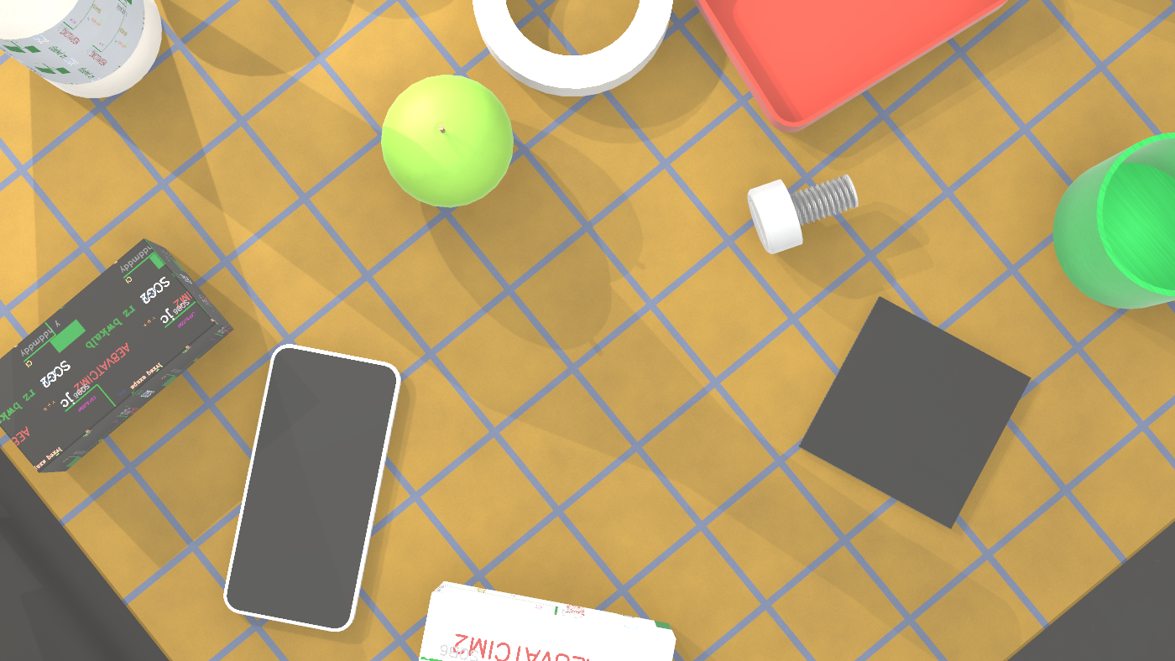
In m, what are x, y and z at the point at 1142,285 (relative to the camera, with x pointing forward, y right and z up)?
(0.930, 0.285, 0.023)

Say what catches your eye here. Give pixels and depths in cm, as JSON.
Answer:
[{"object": "box", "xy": [104, 356], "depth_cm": 96.5}, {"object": "bolt", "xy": [796, 210], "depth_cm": 99.6}]

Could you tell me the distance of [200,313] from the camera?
96.6 cm

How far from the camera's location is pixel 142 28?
984mm

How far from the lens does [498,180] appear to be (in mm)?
987

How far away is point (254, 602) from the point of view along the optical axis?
999 millimetres

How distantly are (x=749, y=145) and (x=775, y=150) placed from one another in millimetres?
14

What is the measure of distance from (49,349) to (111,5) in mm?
186

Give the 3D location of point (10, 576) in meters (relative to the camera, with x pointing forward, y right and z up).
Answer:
(0.962, -0.307, -0.131)

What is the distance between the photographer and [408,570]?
1.008m

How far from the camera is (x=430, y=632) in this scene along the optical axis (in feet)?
3.035

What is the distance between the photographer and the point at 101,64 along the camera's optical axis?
0.962 m

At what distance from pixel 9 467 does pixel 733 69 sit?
1.637 feet

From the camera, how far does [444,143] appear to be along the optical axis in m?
0.956

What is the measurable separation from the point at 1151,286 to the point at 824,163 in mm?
195
